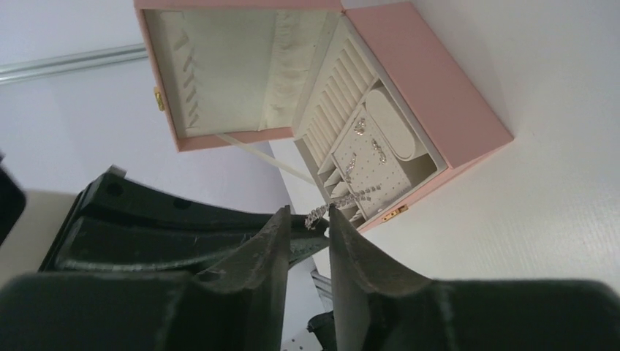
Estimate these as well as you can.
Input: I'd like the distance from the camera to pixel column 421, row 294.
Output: ~0.036m
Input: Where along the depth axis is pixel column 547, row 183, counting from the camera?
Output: ~0.254m
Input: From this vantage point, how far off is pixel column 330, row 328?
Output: ~0.579m
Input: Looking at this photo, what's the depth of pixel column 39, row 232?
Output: ~0.141m
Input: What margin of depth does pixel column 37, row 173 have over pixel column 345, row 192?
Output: ~0.300m
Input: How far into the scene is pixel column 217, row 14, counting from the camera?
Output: ~0.272m
